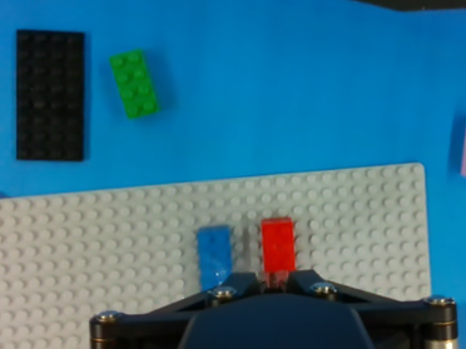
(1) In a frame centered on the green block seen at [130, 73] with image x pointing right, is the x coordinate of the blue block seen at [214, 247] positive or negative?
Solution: Positive
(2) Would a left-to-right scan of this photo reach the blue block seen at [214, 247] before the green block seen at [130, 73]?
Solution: No
